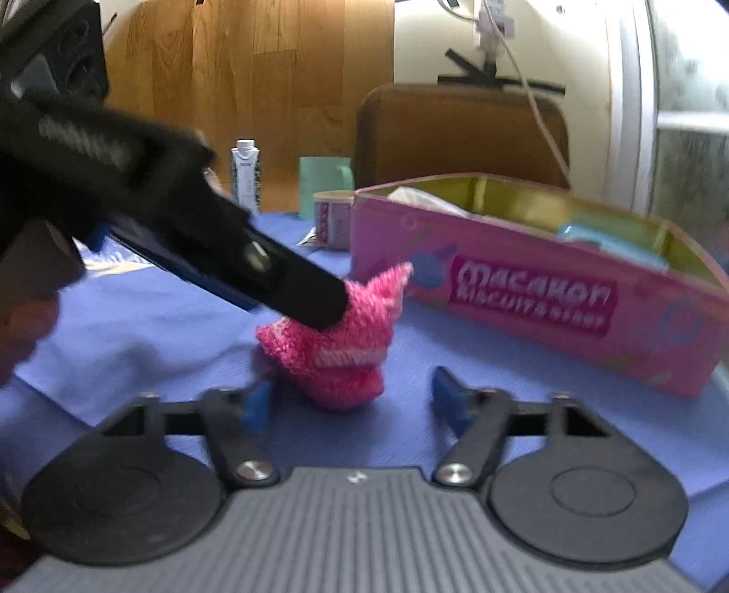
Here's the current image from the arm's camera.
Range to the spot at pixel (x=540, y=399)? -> It's about 15.0 centimeters away.
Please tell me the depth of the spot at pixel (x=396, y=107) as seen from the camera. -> Around 50.0 centimeters.
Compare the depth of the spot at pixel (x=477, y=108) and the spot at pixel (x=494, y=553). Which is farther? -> Farther: the spot at pixel (x=477, y=108)
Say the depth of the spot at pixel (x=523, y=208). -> It's 44.4 centimeters away.
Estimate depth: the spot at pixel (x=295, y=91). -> Close to 54.2 centimeters.
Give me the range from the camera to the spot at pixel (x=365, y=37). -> The camera is 47.5 centimeters from the spot at pixel (x=365, y=37).
